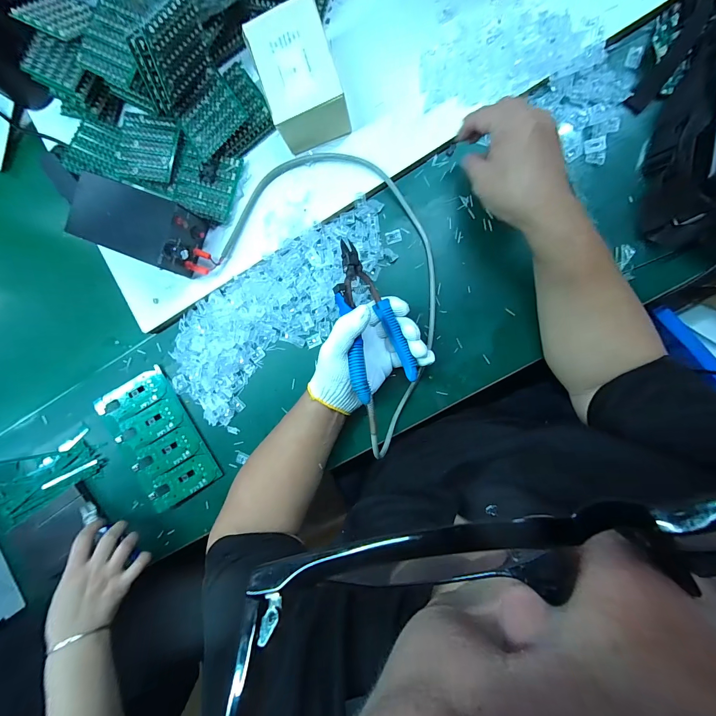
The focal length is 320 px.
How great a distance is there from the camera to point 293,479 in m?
0.383

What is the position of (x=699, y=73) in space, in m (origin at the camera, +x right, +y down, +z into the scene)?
(0.379, -0.316, 0.357)

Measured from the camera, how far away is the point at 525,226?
326mm

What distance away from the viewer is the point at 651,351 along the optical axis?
0.343 meters

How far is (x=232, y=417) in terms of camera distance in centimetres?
46.2

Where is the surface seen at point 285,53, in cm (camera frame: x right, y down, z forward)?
(-8.2, -34.5, 36.4)

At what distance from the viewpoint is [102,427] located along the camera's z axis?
47.4 centimetres

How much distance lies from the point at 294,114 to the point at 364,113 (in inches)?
3.95

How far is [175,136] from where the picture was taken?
17.08 inches

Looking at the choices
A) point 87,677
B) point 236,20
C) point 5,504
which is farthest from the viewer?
point 5,504

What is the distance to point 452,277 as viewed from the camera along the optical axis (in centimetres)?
42.3

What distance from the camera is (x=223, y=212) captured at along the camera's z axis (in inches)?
17.33

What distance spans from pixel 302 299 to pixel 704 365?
22.03 inches

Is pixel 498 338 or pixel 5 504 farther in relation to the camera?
pixel 5 504

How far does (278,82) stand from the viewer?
0.367 m

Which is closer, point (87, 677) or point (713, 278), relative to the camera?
point (87, 677)

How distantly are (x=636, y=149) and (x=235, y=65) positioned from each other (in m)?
0.516

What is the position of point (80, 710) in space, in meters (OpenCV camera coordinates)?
(-0.285, 0.363, 0.331)

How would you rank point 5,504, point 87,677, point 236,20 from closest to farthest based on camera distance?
point 87,677 < point 236,20 < point 5,504

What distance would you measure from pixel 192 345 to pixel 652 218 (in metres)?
0.609

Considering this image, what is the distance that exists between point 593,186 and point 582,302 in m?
0.176

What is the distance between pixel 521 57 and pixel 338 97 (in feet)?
0.715

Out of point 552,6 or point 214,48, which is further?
point 214,48
